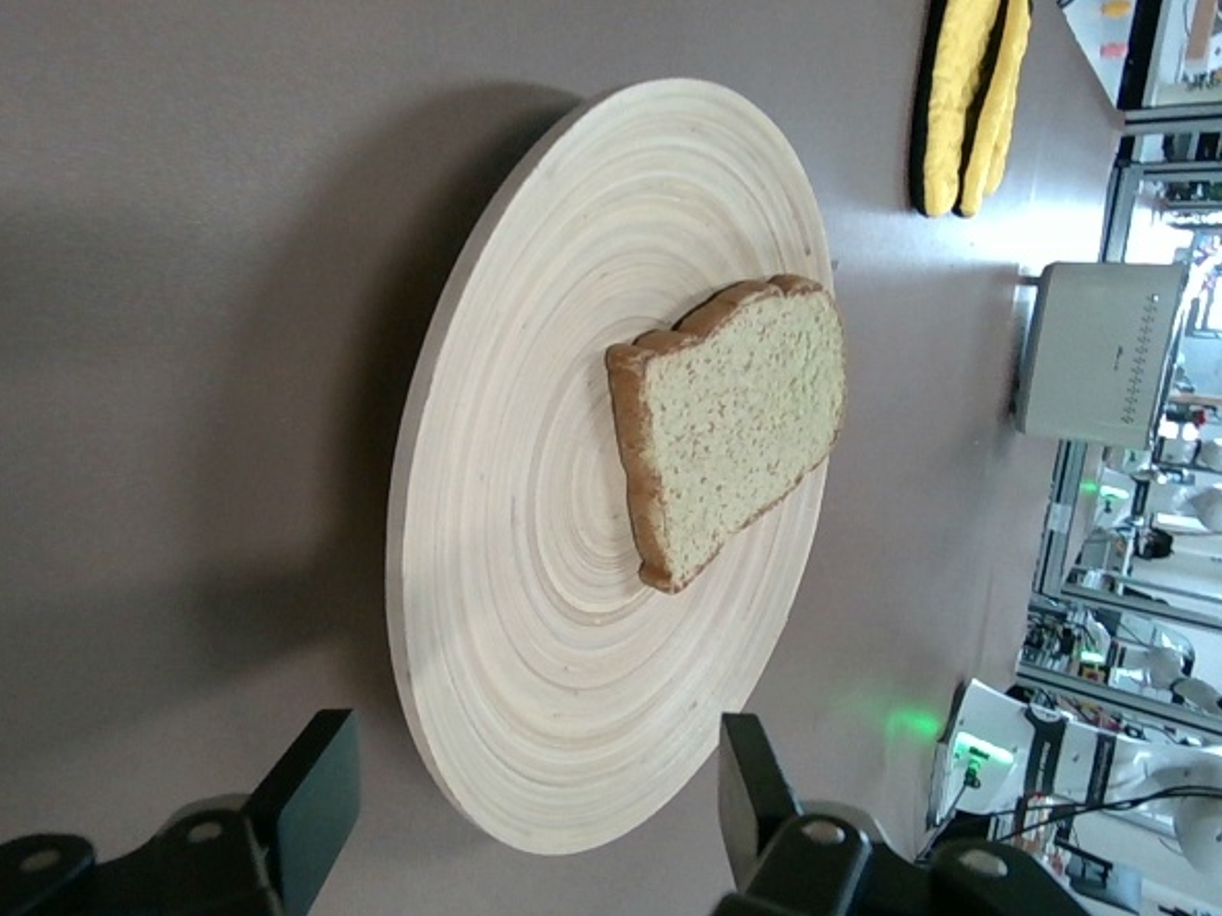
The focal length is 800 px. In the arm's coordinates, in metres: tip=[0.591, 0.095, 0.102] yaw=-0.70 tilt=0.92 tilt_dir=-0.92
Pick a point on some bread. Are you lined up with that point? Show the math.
Bread: pixel (730, 402)
Where the gripper would land if lowered straight down: (248, 633)
Offset right in the picture ≈ 0.213 m
Offset up in the picture ≈ 0.038 m
Picture right, in the arm's axes = (cos(yaw), sin(yaw)) = (cos(-0.70), sin(-0.70)) = (0.765, -0.644)
Picture up, in the arm's axes = (-sin(yaw), cos(yaw)) = (0.644, 0.765)
Move = offset right × picture right + offset up × picture up = 0.213 × (0.765, -0.644) + 0.038 × (0.644, 0.765) = (0.187, -0.108) m
Target = tip + move = (0.591, 0.095) + (0.187, -0.108) = (0.778, -0.013) m
Distance to move = √(0.187² + (-0.108)²) = 0.216 m
Lined up (within 0.02 m)? 0.216 ≥ 0.02, so no
